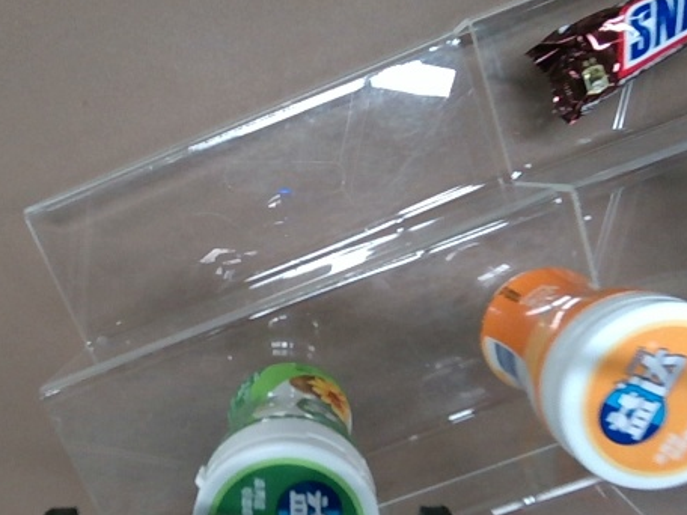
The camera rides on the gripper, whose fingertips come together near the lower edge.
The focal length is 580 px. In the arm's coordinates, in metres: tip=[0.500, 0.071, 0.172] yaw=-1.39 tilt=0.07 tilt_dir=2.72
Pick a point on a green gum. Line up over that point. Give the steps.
Green gum: at (288, 506)
Going straight down, the gripper lands at: (258, 494)
Offset right in the picture: about 0.008 m
Offset up in the picture: about -0.004 m
Picture right, in the arm's axes = (cos(yaw), sin(yaw)) = (cos(-1.39), sin(-1.39)) = (0.180, -0.984)
Picture up, in the arm's axes = (-sin(yaw), cos(yaw)) = (0.984, 0.180)
Move = offset right * picture right + offset up * picture up = 0.008 * (0.180, -0.984) + (-0.004) * (0.984, 0.180) = (-0.002, -0.009) m
Goal = tip + move = (0.500, 0.071) + (-0.002, -0.009) = (0.498, 0.062) m
Distance to move = sqrt((-0.002)^2 + (-0.009)^2) = 0.009 m
Already lined up (within 0.02 m)? 0.009 < 0.02, so yes
